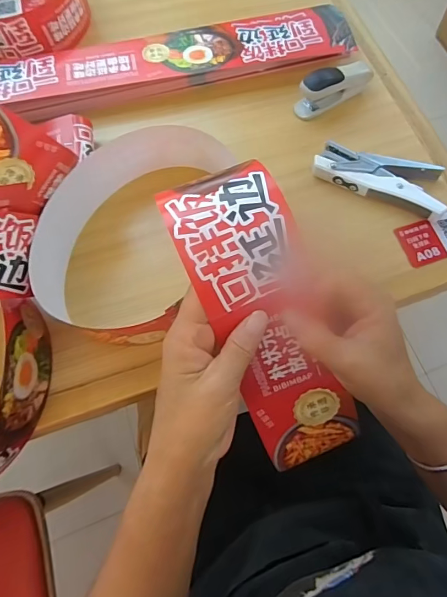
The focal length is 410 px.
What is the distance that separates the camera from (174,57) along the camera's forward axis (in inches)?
21.13

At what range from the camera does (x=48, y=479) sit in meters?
1.21

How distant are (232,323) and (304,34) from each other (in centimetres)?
48.5

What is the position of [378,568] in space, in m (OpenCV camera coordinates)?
(0.119, 0.199, 0.327)

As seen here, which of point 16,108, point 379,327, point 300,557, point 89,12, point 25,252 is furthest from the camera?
point 89,12

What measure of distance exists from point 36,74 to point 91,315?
0.34 meters

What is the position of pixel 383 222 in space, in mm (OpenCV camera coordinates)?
(198, -94, 473)

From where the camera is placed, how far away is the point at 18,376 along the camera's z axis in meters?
0.40

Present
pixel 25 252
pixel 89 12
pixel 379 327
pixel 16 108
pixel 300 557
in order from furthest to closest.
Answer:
pixel 89 12
pixel 16 108
pixel 300 557
pixel 25 252
pixel 379 327

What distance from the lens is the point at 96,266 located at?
1.636 ft

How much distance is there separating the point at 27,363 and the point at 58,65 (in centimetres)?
39.8

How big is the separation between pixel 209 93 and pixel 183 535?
20.47 inches

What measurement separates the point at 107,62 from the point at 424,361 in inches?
42.30

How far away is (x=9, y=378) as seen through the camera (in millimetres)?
387

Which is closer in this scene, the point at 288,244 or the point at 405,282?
the point at 288,244

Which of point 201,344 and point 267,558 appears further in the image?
point 267,558

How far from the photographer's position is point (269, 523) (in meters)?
0.51

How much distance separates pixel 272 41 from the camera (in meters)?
0.54

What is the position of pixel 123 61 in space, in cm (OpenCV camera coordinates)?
(-13.6, -32.7, 53.9)

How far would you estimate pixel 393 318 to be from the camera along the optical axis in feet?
0.91

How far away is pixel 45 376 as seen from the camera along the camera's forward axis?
1.464ft

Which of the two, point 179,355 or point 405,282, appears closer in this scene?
point 179,355

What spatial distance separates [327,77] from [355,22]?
18.9 cm
